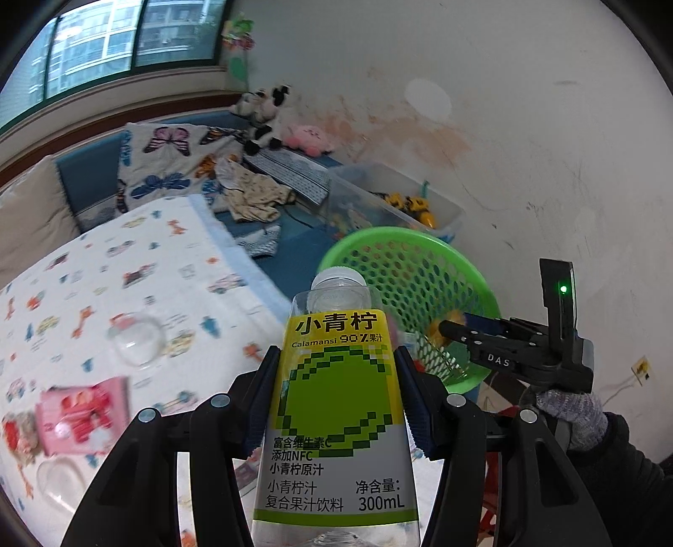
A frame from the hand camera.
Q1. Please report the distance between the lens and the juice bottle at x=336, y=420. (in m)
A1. 0.081

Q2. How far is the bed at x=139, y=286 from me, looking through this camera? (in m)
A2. 0.270

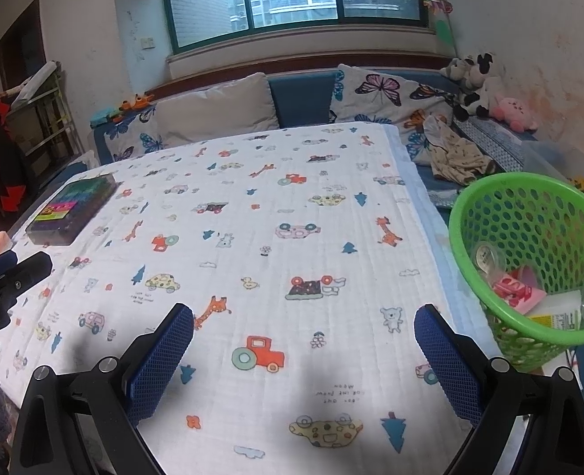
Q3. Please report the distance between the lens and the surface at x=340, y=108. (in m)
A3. 1.132

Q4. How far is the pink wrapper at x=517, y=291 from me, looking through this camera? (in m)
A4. 0.263

